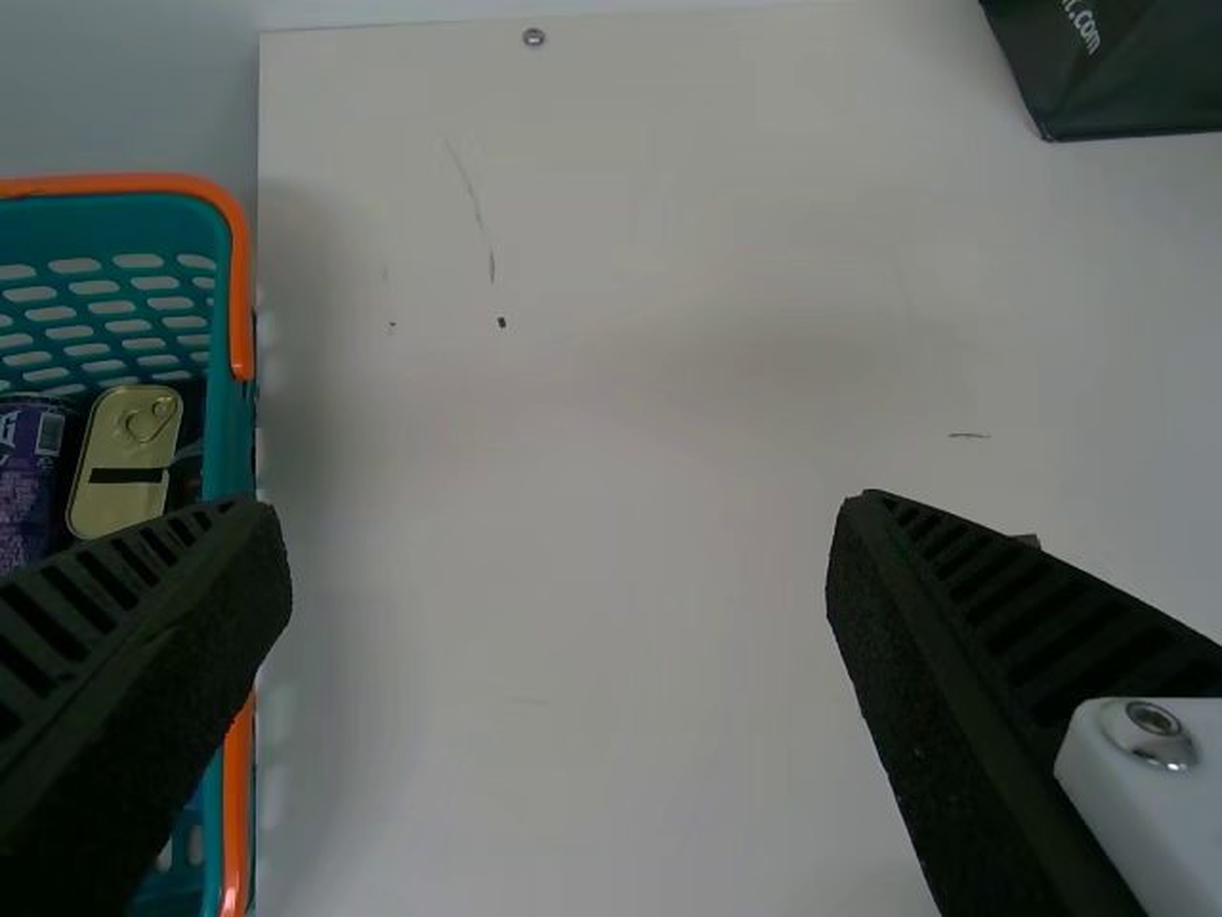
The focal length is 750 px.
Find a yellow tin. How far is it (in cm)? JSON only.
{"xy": [125, 459], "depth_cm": 45.4}
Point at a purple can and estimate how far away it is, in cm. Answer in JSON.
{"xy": [27, 478], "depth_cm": 43.9}
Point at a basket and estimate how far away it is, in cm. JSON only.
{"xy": [230, 430], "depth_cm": 30.5}
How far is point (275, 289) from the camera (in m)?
0.403
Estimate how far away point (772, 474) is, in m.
0.381
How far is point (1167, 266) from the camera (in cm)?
44.4
